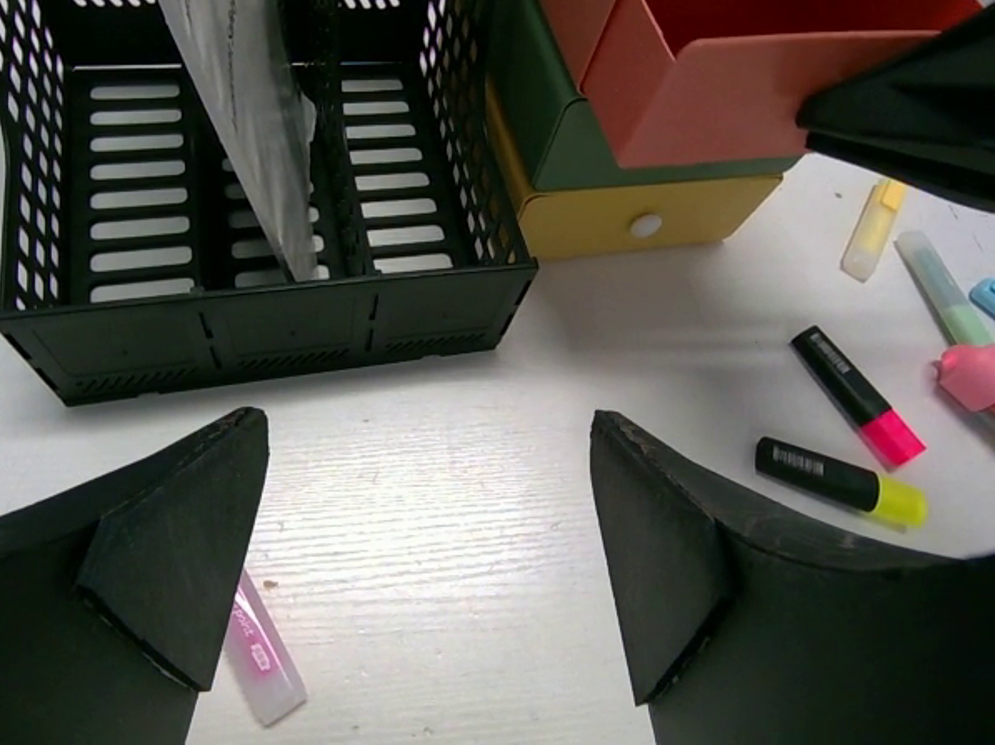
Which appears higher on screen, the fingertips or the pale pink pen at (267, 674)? The fingertips.
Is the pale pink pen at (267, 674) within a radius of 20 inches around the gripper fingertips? Yes.
